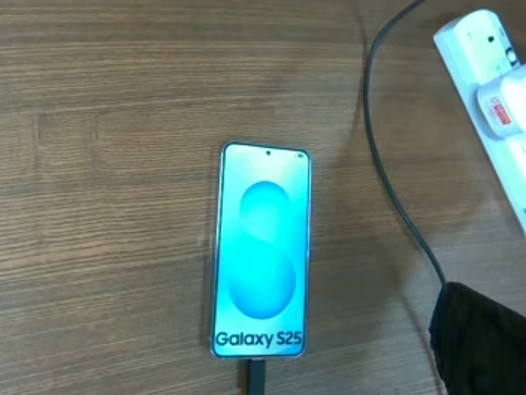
Measured along the approach axis, the fingertips are short of the phone by 187 millimetres.
Relative to my fingers, the phone is on my right.
